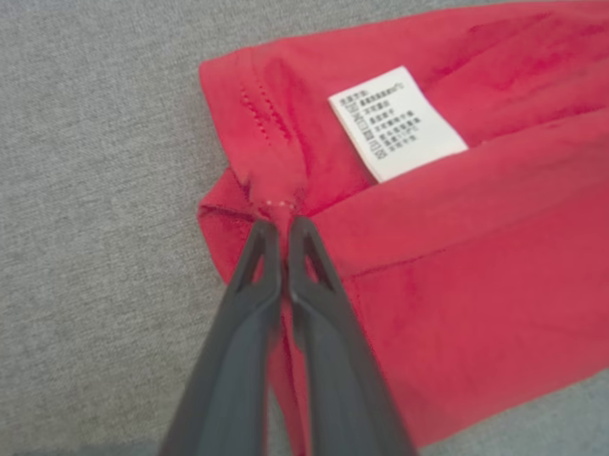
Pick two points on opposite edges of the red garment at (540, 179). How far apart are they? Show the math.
Physical size: about 13.2 cm
Edge pixels: (503, 5), (584, 376)
Apparent size = sqrt((584 - 503)^2 + (376 - 5)^2) = 380 px
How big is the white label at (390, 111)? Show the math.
Physical size: about 3.0 cm
Edge pixels: (371, 79), (421, 164)
Apparent size = sqrt((421 - 371)^2 + (164 - 79)^2) = 99 px
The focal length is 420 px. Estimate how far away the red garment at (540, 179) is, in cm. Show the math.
Distance = focal length * physical size / apparent size = 420 * 13.2 / 380 = 14.6 cm
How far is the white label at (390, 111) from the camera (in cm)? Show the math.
Distance = focal length * physical size / apparent size = 420 * 3.0 / 99 = 12.7 cm
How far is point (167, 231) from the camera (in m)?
0.136
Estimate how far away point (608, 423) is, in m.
0.146
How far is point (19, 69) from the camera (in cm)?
14.3
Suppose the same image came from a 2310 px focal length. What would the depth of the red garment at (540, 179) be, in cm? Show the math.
Distance = focal length * physical size / apparent size = 2310 * 13.2 / 380 = 80.2 cm
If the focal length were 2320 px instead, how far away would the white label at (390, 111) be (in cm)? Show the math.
Distance = focal length * physical size / apparent size = 2320 * 3.0 / 99 = 70.3 cm
